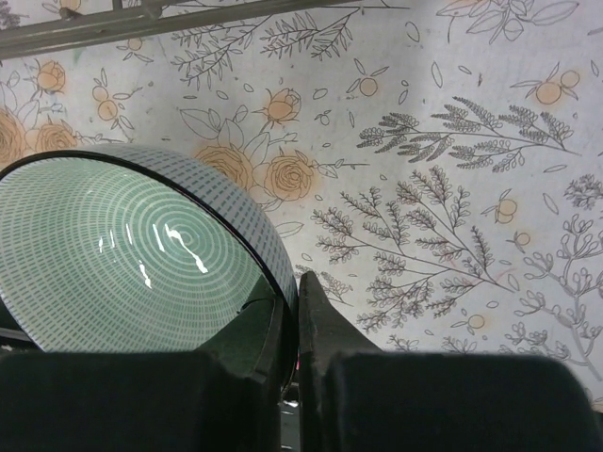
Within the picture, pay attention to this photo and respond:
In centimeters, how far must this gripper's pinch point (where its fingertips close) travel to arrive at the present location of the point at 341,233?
9.4

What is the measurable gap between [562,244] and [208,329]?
0.628 ft

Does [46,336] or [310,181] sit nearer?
[46,336]

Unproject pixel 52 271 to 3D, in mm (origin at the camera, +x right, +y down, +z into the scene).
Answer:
(-94, 17, 151)

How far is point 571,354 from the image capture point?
0.237 m

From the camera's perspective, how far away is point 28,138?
249 mm

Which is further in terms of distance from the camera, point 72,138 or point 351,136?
point 72,138

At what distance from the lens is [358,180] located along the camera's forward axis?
229 mm

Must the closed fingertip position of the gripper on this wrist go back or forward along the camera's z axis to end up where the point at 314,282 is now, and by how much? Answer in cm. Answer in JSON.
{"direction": "back", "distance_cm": 2.1}

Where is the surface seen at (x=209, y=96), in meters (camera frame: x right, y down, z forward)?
(-0.052, -0.073, 0.228)

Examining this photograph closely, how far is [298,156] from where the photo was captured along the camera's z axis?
9.05 inches

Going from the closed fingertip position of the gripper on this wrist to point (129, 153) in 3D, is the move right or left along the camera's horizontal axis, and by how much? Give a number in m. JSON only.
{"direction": "left", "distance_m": 0.043}

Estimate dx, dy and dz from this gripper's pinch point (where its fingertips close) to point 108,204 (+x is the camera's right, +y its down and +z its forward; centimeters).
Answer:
(-6.8, -2.8, 0.0)

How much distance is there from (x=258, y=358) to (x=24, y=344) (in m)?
0.301

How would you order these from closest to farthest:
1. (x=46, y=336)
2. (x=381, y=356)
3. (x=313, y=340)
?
(x=381, y=356), (x=313, y=340), (x=46, y=336)

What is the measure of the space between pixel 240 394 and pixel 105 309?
0.458ft

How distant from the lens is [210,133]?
233 mm

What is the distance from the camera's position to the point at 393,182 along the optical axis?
0.226m

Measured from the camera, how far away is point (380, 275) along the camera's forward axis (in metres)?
0.241

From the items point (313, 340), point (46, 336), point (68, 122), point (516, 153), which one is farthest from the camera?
point (68, 122)

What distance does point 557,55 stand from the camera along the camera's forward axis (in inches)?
7.89

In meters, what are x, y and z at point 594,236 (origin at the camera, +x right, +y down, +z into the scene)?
(0.158, 0.006, 0.219)

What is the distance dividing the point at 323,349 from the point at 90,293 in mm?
121

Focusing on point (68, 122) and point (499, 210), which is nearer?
point (499, 210)

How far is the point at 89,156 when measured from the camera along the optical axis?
10.6 cm

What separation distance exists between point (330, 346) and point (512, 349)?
0.207m

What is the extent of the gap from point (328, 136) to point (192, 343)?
128 mm
